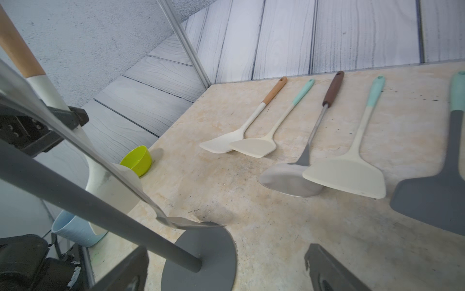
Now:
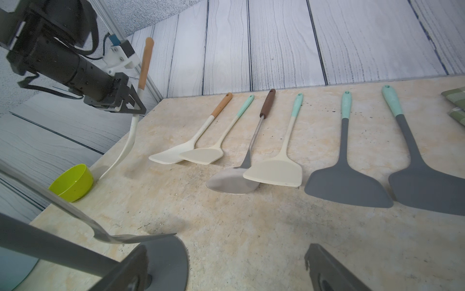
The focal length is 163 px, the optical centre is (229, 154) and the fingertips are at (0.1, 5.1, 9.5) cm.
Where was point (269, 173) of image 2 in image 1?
[337, 176]
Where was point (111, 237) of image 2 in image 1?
[169, 221]
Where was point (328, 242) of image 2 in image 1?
[420, 276]
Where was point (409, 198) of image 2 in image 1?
out of view
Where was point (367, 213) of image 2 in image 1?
out of view
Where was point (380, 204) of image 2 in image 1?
out of view
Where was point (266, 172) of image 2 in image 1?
[333, 174]
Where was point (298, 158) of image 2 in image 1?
[376, 160]
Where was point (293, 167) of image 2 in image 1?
[372, 172]
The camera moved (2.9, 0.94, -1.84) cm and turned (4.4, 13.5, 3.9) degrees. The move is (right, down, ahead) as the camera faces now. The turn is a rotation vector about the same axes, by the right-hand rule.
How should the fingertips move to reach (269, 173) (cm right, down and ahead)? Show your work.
In image 1: (337, 176)
Lens distortion: small
Corrected for the turn = (337, 176) rotated by (-4.4, -13.5, -3.9) degrees = (291, 180)
Disparity in x = 291 - 269 = 22 px
Pixels from centre = 291 - 229 = 62 px
Depth = (focal length * move right - pixels from centre * move ahead) / disparity = (163 * 2.9 - 62 * (-1.84)) / 22 = (472.7 - (-114.08)) / 22 = 586.78 / 22 = 26.7 cm
Right of the camera ≈ 6.5 cm
Down from the camera ≈ 2.9 cm
From the fingertips = (right, down, depth) - fingertips = (6.5, 2.9, 26.7) - (0.1, 5.1, 9.5) = (6.4, -2.2, 17.2) cm
If I closed now, would that point be between the fingertips? no
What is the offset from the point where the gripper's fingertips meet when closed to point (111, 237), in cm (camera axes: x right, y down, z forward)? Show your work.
In image 1: (169, 221)
Lens distortion: small
Corrected for the turn = (169, 221) rotated by (-4.4, -13.5, -3.9) degrees = (123, 252)
Disparity in y = 252 - 237 = 15 px
Pixels from centre = 252 - 154 = 98 px
Depth = (focal length * move down - pixels from centre * move ahead) / disparity = (163 * 0.94 - 98 * (-1.84)) / 15 = (153.22 - (-180.32)) / 15 = 333.54 / 15 = 22.2 cm
Right of the camera ≈ -16.2 cm
Down from the camera ≈ 10.5 cm
From the fingertips = (right, down, depth) - fingertips = (-16.2, 10.5, 22.2) - (0.1, 5.1, 9.5) = (-16.3, 5.4, 12.7) cm
If I closed now, would that point be between the fingertips? no
